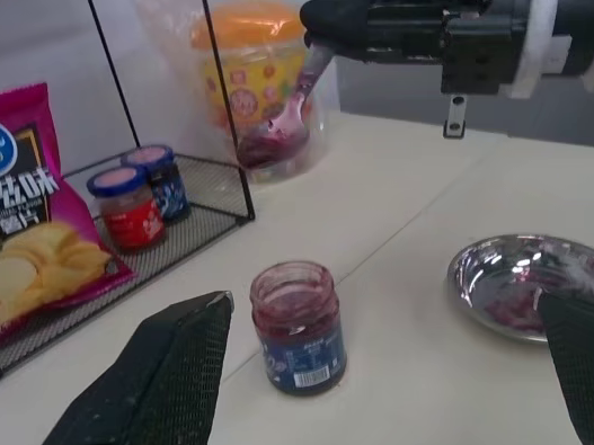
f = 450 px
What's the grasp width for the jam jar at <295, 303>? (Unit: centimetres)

My estimate is 5.2 centimetres.

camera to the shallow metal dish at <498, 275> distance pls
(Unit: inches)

I'd estimate 15.1 inches.

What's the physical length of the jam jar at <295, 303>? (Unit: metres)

I'd guess 0.089 metres.

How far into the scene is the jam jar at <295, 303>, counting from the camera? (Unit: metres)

Looks like 0.270 metres.

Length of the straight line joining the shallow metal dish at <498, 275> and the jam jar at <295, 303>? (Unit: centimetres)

I get 19.7 centimetres.

